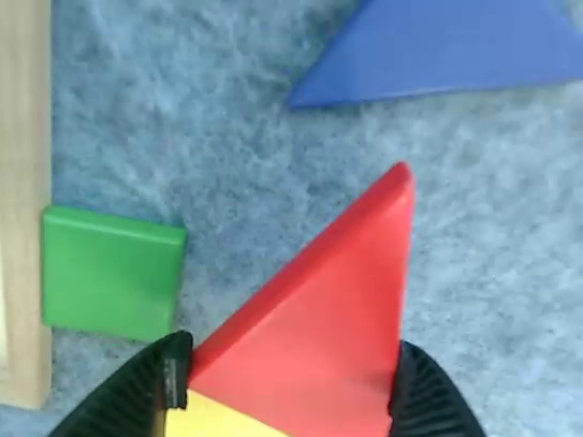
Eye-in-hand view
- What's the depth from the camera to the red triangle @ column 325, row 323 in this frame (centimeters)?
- 10.3 centimeters.
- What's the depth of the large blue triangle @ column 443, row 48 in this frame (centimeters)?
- 9.5 centimeters.
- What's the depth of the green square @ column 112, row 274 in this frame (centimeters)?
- 12.6 centimeters.
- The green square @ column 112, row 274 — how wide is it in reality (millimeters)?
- 36 millimeters.
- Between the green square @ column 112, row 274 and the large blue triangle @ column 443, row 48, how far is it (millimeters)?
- 92 millimeters.
